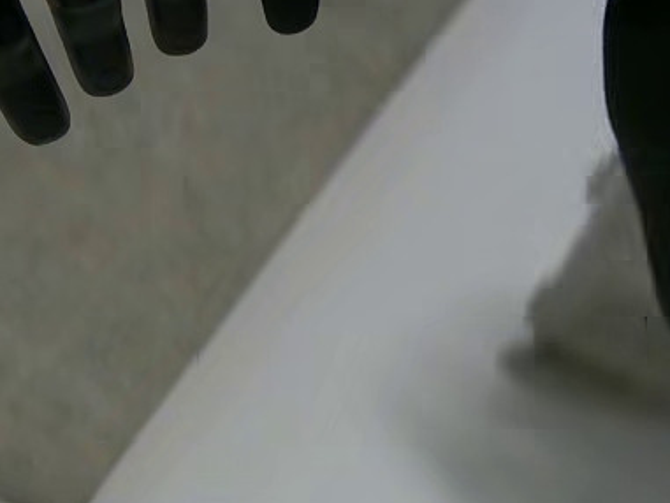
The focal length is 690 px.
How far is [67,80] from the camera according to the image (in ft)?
2.039

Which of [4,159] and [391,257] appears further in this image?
[4,159]

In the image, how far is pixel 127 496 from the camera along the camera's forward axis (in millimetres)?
600

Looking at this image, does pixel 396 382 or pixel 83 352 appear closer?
pixel 396 382

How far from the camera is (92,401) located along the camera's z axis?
679 millimetres

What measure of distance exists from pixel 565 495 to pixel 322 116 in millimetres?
522

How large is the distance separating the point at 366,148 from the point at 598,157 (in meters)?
0.350

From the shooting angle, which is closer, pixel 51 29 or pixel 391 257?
pixel 391 257

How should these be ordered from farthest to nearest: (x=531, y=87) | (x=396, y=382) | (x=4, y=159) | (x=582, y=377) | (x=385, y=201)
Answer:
(x=4, y=159)
(x=385, y=201)
(x=531, y=87)
(x=396, y=382)
(x=582, y=377)

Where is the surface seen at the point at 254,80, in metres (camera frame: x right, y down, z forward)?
(-0.078, -0.163, 0.667)

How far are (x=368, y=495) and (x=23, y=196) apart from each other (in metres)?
0.472

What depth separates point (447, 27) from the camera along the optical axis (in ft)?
2.298

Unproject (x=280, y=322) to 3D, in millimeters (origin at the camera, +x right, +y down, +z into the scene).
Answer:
(-44, 57, 548)

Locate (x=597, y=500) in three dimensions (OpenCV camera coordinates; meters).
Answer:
(0.082, 0.078, 0.213)

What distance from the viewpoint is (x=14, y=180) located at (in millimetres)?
625

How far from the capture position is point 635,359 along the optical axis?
0.774ft

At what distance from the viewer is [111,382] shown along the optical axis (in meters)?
0.681

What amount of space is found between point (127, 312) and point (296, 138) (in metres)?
0.239

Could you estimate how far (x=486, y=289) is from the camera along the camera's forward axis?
33.3 centimetres

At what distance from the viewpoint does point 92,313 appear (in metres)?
0.664

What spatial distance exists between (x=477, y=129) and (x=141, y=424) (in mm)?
455

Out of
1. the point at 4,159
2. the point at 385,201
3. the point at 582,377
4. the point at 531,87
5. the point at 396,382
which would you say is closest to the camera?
the point at 582,377

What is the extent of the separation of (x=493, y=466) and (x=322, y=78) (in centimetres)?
50.2
